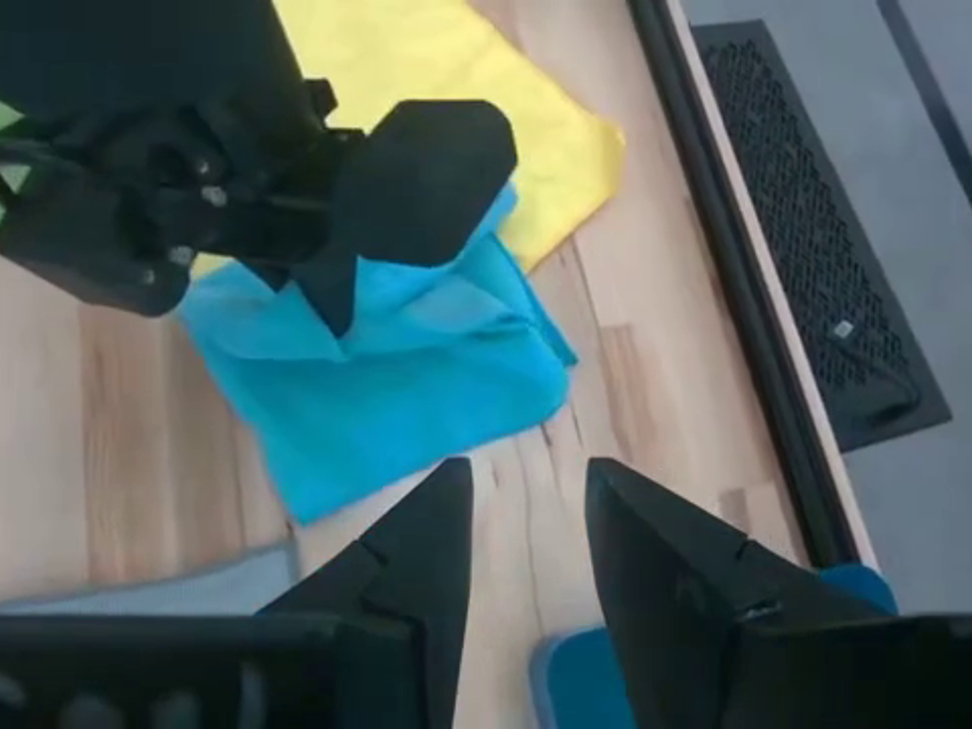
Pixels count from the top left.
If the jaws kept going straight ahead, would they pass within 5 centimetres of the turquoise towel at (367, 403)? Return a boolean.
false

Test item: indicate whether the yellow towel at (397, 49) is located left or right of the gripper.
Left, as far as I can tell.

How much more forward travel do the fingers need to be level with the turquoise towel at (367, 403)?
0.248 metres from the fingertips.

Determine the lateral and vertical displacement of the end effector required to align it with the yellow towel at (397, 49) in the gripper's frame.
You'd move 0.061 metres left and 0.104 metres up.

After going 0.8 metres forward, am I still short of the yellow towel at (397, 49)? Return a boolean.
false

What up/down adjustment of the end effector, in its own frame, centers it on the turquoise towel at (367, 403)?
Move 0.095 metres down.

